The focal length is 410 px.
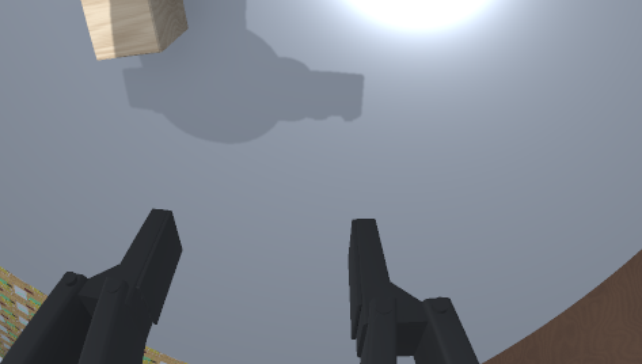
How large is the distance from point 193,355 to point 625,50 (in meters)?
0.48

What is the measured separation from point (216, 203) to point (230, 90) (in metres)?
0.09

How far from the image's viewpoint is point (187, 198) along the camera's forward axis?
0.26 metres

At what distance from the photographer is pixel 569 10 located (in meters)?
0.17

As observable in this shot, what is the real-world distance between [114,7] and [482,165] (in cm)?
21.4

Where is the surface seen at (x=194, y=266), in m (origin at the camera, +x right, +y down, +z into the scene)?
(-0.099, 0.069, 0.308)

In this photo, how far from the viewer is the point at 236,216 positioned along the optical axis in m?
0.27

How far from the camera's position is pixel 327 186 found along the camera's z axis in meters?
0.25

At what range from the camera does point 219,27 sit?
188mm

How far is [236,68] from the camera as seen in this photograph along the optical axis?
0.20 m

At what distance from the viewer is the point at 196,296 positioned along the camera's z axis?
336 millimetres

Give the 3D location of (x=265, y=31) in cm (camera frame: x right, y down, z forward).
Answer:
(-2.7, -7.3, 18.8)

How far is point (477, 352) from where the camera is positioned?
0.38 meters
